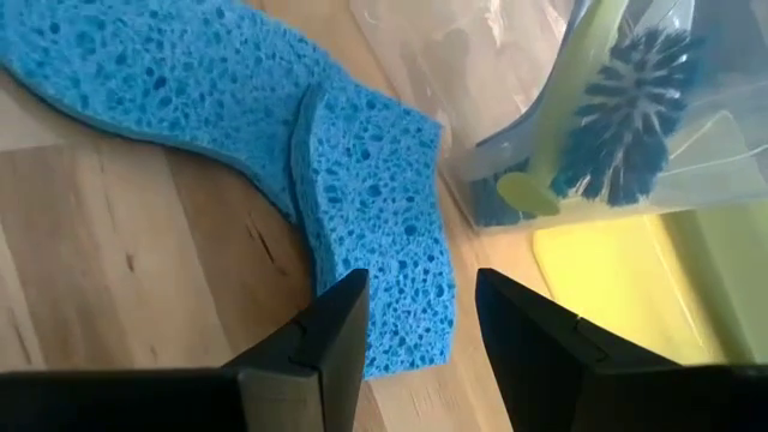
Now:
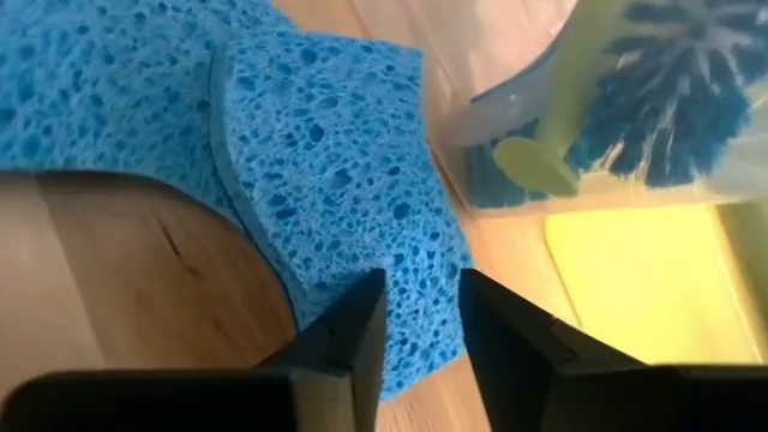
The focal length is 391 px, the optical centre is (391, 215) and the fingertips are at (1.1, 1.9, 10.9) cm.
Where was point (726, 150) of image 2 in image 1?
[656, 180]
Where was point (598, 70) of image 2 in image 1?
[569, 126]
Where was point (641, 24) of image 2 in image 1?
[596, 97]
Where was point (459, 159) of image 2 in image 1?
[467, 189]
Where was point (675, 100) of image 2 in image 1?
[622, 146]
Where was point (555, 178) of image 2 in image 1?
[543, 202]
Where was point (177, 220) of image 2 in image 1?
[266, 228]
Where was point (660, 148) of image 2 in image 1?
[615, 179]
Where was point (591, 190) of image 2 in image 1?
[568, 210]
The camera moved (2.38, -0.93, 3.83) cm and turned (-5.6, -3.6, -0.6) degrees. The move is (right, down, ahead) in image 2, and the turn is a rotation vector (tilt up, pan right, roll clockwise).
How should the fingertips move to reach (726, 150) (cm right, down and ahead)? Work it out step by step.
In image 1: (656, 180)
Lens distortion: small
Without the rotation = (656, 180) rotated by (5.6, 3.6, 0.6) degrees = (698, 142)
Shift in x = 698 − 726 = -28 px
Pixels from centre = 698 − 391 = 307 px
Depth = (focal length × move right − pixels from centre × move ahead) / shift = (391 × 2.38 − 307 × 3.83) / (-28) = (930.58 − 1175.81) / (-28) = -245.23 / (-28) = 8.8 cm
Right of the camera = (x − centre x) × depth / focal length = (726 − 391) × 8.8 / 391 = 7.5 cm
Down from the camera = (y − centre y) × depth / focal length = (150 − 215) × 8.8 / 391 = -1.5 cm
Offset = (right, down, depth) − fingertips = (7.5, -1.5, 8.8) − (1.1, 1.9, 10.9) = (6.4, -3.4, -2.1) cm
Between the fingers? no
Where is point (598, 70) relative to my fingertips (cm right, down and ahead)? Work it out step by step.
In image 1: (569, 126)
Lens distortion: small, but the point shifts too little to triangulate reliably
Depth by eye ≈ 11.0 cm
Right of the camera = (x − centre x) × depth / focal length = (598 − 391) × 11.0 / 391 = 5.8 cm
Down from the camera = (y − centre y) × depth / focal length = (70 − 215) × 11.0 / 391 = -4.1 cm
Offset = (right, down, depth) − fingertips = (5.8, -4.1, 11.0) − (1.1, 1.9, 10.9) = (4.7, -6.0, 0.1) cm
Between the fingers? no
